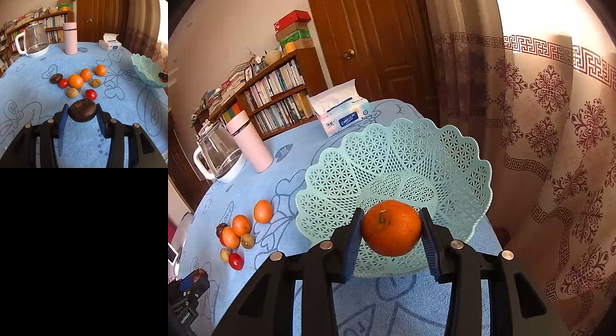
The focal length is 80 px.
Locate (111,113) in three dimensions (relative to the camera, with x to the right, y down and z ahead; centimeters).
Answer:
(6.7, 7.1, 17.4)

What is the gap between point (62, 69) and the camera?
0.938ft

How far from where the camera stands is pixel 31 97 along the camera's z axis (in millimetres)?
192

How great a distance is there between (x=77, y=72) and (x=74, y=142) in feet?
0.713

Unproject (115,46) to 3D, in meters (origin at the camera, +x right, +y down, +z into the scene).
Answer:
(0.193, -0.230, 0.424)

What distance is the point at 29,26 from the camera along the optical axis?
0.255 m

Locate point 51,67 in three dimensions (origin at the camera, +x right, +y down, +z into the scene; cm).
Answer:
(-12.9, -6.6, 29.3)

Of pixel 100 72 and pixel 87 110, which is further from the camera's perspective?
pixel 100 72

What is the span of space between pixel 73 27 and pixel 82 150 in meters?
0.412

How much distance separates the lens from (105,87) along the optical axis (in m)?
0.232

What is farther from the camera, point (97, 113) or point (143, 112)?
point (143, 112)

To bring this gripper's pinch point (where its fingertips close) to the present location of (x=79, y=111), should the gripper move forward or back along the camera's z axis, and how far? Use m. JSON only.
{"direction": "back", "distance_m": 0.034}

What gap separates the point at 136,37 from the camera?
68.1 centimetres

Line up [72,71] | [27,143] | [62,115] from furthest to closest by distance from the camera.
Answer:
[72,71]
[62,115]
[27,143]

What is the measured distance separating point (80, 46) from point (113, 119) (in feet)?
1.515

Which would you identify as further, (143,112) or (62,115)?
(143,112)

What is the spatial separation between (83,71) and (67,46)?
201 millimetres

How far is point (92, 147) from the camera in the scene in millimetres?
116

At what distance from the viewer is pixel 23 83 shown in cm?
22.7

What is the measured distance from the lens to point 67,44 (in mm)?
340

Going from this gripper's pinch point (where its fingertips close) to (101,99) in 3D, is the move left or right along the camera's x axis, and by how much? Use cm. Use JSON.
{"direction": "right", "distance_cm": 5.1}

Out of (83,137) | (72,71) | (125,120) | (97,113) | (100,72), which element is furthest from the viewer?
(72,71)

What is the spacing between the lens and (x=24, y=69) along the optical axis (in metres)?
0.281

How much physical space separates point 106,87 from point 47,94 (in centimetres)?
17.4

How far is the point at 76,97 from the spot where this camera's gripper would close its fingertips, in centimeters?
7.6

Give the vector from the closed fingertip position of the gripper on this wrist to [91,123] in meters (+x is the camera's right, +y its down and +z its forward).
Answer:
(0.020, 0.048, 0.027)

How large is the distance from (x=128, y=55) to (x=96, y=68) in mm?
293
